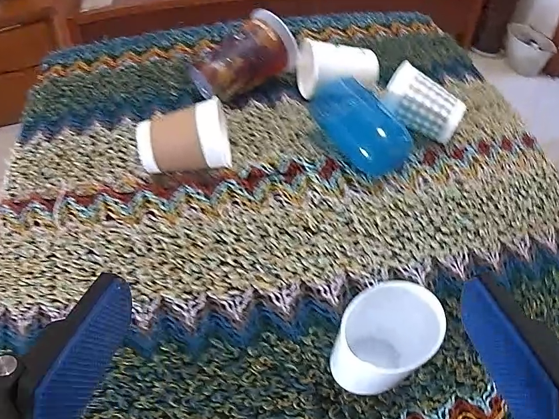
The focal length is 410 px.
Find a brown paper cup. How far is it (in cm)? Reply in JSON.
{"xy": [189, 139], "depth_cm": 37.3}
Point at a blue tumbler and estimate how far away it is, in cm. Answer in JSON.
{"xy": [363, 130], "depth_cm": 40.0}
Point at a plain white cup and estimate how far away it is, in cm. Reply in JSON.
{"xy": [392, 328], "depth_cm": 28.4}
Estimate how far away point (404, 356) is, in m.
0.280
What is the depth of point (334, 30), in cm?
62.7
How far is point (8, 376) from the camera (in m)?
0.062
